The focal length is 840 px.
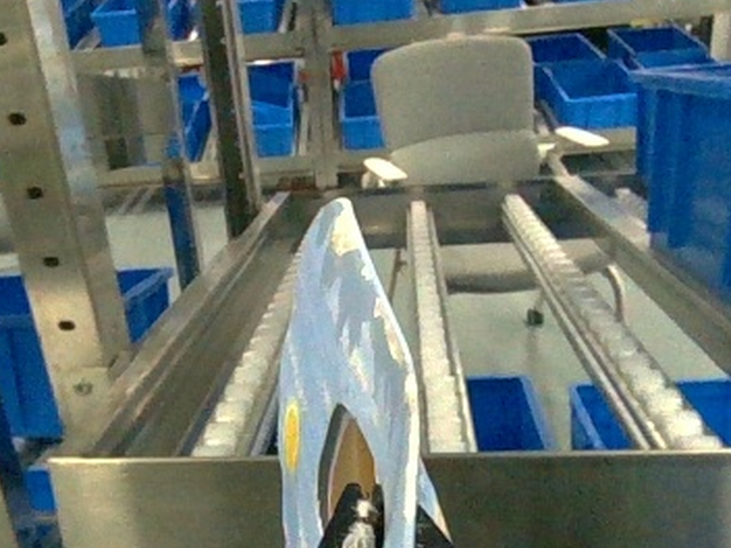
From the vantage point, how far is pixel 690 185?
790mm

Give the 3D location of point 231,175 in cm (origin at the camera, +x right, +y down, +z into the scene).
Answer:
(-18.3, -13.5, 114.8)

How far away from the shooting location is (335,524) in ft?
0.275

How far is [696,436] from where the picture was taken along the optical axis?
551mm

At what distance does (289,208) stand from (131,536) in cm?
76.8

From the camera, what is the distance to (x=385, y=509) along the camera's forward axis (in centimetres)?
8.9

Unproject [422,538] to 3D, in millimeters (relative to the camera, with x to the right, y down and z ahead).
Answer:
(6, 26, 82)

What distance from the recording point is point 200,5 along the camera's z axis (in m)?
1.072

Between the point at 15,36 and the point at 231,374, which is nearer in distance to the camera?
the point at 15,36

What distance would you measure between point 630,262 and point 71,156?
62.0 cm

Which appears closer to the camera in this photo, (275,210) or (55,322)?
(55,322)

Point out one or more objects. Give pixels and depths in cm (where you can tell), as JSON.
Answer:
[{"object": "flower gift bag", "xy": [339, 310]}, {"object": "perforated steel post", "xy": [25, 225], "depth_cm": 57.7}]

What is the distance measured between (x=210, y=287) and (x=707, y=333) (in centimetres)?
47.7

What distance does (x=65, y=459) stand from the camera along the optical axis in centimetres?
49.3

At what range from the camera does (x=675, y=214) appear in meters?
0.828

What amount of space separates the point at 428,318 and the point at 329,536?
0.740 m

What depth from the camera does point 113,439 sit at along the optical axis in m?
0.534
